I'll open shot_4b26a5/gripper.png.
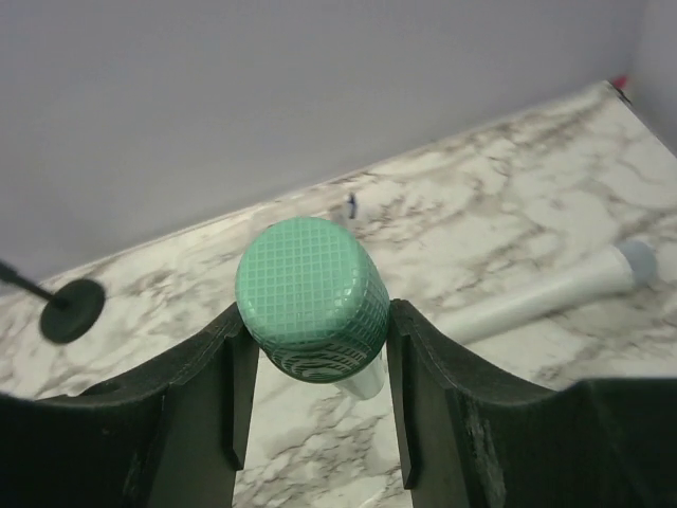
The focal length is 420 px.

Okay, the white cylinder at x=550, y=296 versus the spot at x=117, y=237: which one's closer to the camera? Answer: white cylinder at x=550, y=296
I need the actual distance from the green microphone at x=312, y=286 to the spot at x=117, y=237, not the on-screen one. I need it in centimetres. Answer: 66.9
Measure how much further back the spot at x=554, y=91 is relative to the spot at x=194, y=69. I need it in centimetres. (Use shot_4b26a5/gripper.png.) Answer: 9.7
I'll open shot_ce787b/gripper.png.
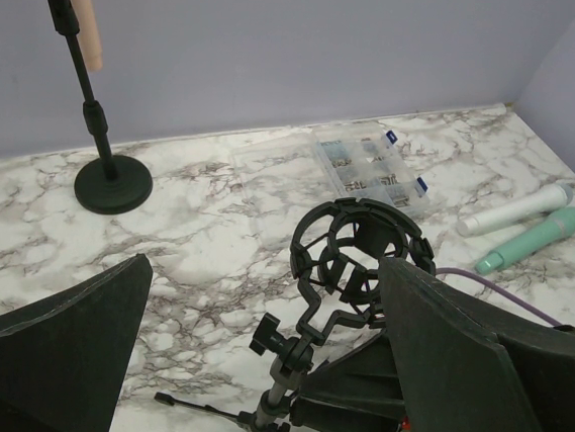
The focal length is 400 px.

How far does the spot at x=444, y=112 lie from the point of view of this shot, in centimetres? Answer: 84.7
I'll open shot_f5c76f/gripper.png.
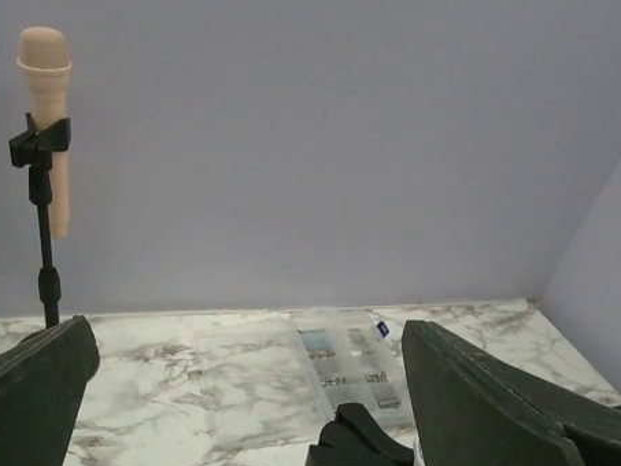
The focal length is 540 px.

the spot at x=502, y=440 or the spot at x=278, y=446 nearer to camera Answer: spot at x=502, y=440
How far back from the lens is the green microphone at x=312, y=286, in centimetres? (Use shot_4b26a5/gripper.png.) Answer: 10.5
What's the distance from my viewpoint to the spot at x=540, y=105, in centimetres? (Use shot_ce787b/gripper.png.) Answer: 86.8
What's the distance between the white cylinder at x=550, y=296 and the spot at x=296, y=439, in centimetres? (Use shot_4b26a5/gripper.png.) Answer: 29.6
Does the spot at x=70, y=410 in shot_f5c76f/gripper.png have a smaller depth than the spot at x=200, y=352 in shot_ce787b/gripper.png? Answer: Yes.
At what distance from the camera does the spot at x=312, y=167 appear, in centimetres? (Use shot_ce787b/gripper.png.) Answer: 68.3
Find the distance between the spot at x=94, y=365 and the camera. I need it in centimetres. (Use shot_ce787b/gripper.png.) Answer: 10.4
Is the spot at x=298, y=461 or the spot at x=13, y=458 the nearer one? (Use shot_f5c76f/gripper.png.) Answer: spot at x=13, y=458
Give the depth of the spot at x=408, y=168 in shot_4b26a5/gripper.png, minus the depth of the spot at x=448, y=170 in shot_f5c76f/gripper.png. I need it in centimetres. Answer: -23.9
